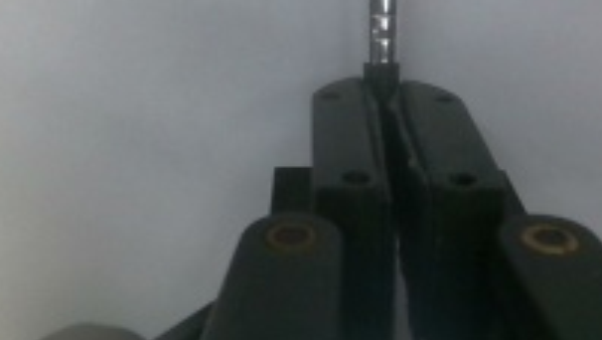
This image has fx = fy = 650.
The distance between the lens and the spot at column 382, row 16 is 11cm.
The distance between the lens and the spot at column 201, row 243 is 12cm.
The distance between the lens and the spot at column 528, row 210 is 12cm.
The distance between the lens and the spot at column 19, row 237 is 12cm.
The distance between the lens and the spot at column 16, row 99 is 12cm.
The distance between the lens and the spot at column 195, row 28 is 11cm.
